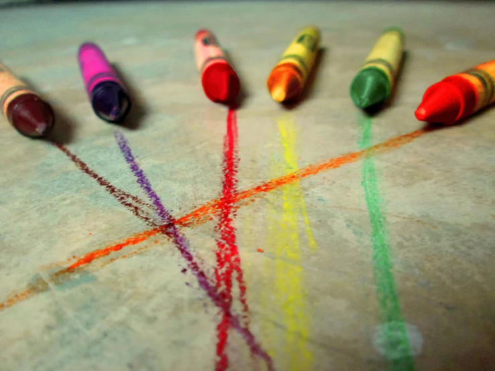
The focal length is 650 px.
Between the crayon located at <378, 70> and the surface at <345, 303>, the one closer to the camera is the surface at <345, 303>.
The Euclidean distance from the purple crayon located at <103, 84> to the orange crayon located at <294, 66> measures 1.9 inches.
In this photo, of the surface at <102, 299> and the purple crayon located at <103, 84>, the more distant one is the purple crayon located at <103, 84>.
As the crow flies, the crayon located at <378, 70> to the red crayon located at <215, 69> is 1.6 inches.
